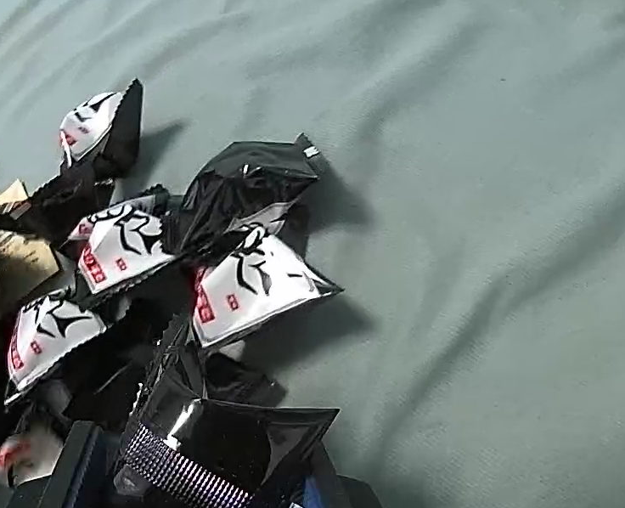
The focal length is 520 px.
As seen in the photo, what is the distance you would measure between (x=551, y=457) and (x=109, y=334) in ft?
0.532

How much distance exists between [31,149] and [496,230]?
10.05 inches

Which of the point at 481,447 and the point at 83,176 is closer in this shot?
the point at 481,447

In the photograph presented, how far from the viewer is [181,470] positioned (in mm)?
100

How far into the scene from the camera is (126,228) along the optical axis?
192 mm

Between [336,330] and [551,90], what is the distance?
0.497 ft

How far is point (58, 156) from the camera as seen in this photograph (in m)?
0.267

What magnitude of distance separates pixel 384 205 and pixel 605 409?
116mm

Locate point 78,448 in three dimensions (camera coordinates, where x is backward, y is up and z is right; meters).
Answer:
(-0.093, -0.039, -0.046)

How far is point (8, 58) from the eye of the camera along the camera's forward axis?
33.8 centimetres

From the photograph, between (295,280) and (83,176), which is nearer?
(295,280)

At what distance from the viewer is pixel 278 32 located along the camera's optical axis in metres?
0.271

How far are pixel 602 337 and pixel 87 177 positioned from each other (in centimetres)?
22.2

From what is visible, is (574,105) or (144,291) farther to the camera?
(574,105)

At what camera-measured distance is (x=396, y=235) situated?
0.202m

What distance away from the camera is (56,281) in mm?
210

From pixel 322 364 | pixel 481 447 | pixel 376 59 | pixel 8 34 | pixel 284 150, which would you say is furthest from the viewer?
pixel 8 34

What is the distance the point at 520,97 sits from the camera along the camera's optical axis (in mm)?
221

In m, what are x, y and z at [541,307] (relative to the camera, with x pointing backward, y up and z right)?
(-0.178, -0.017, 0.085)

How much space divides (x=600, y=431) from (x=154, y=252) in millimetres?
174

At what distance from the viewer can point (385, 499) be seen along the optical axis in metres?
0.159

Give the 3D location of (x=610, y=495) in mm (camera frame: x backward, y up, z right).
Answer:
(-143, -76, 106)

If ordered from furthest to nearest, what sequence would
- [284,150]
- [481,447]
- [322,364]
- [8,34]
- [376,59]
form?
[8,34], [376,59], [284,150], [322,364], [481,447]
